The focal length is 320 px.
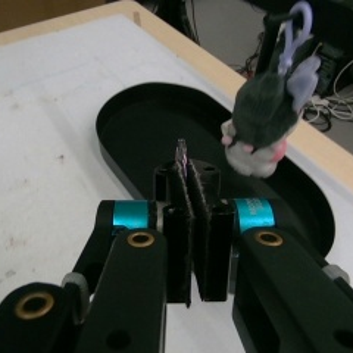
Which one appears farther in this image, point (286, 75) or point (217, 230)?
point (286, 75)

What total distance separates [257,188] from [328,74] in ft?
4.49

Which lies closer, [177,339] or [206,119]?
[177,339]

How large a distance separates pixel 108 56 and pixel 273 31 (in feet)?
1.07

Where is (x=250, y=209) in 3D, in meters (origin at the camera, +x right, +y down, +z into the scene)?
(0.020, 0.009, 0.089)

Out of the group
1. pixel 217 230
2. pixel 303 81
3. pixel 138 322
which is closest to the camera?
pixel 138 322

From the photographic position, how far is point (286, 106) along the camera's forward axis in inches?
9.92

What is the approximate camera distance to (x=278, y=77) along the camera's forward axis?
0.816ft

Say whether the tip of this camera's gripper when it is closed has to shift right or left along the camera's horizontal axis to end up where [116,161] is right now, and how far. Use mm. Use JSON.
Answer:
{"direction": "left", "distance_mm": 70}

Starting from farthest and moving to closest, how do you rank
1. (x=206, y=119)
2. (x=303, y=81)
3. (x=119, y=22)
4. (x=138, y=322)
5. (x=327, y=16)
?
(x=119, y=22), (x=206, y=119), (x=303, y=81), (x=327, y=16), (x=138, y=322)

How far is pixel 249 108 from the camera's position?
259 millimetres

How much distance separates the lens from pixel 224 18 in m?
2.07

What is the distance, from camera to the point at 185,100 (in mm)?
431

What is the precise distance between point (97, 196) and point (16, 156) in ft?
0.39

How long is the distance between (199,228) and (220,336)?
8.25 inches

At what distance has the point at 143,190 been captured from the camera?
343 mm

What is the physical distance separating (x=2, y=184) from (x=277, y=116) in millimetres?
289

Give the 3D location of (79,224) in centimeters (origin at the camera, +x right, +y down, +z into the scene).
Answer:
(-9.7, 4.8, 31.5)

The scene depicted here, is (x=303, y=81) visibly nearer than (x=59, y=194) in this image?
Yes

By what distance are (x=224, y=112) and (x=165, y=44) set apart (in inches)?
9.04

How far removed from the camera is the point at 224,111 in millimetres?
399

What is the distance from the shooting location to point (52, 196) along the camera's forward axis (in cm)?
33.3

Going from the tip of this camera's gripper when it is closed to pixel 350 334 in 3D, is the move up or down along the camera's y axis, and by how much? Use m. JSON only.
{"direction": "down", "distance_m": 0.017}

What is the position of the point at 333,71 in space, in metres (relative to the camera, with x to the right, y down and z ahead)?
(0.694, -0.469, 1.477)

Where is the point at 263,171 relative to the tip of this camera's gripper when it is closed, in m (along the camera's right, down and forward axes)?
(0.083, -0.011, 0.202)

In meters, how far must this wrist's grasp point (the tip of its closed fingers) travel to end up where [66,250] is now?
0.22

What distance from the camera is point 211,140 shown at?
0.40 meters
